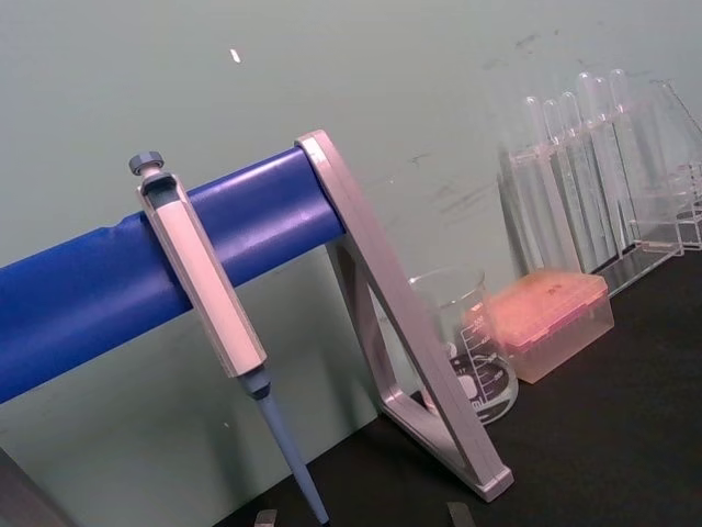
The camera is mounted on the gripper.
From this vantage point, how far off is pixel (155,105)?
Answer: Maybe 399 mm.
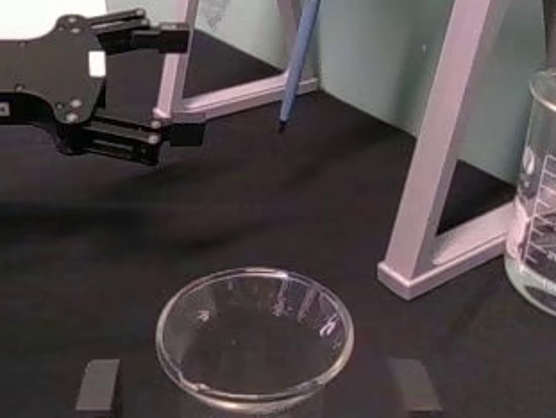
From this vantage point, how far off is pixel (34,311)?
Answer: Maybe 390 mm.
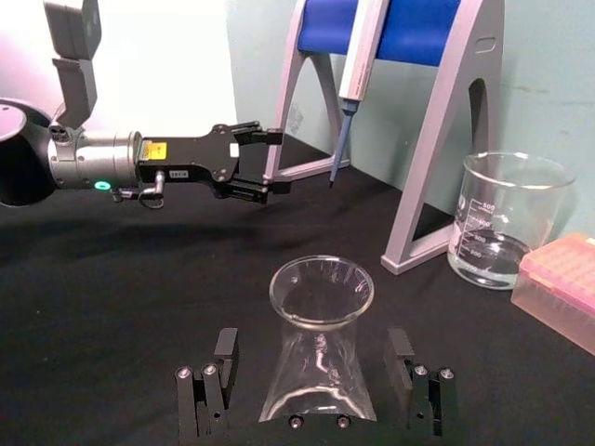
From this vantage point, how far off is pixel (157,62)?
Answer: Maybe 931 mm.
